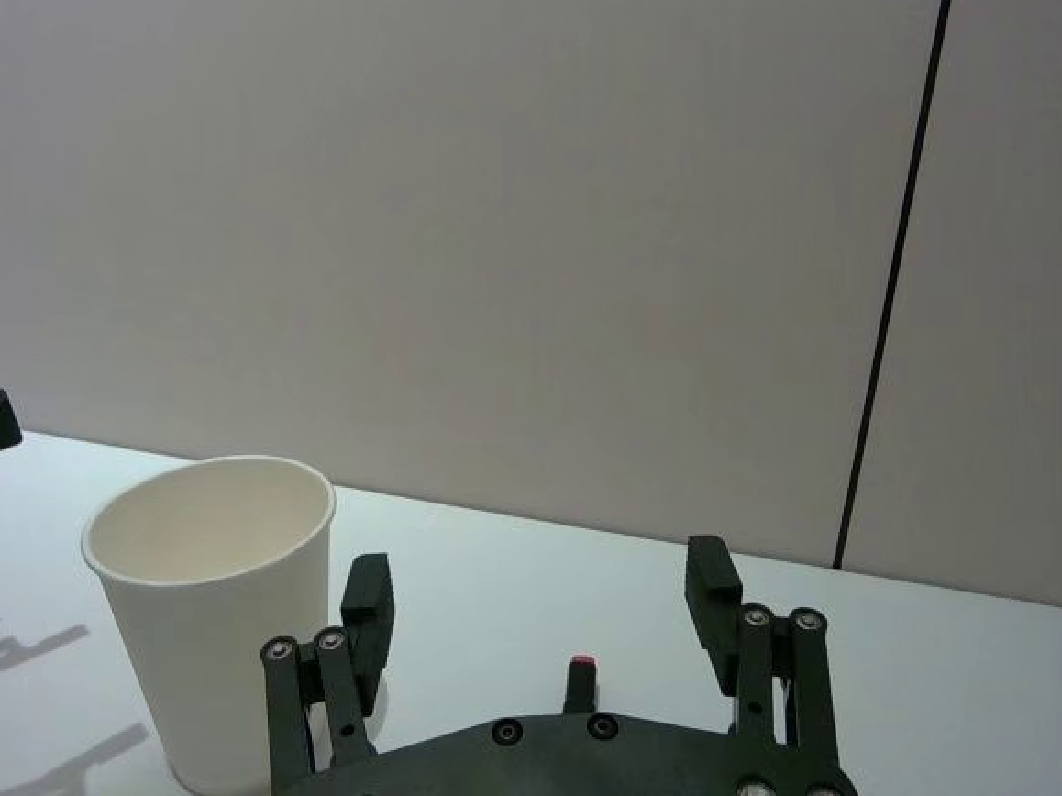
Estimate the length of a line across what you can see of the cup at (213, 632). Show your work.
Physical size ≈ 7.2 cm
Endpoints: (133, 666), (326, 586)
Size in the image = sqrt((326 - 133)^2 + (666 - 586)^2) = 209 px
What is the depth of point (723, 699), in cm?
34.1
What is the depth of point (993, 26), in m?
0.318
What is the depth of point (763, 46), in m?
0.348
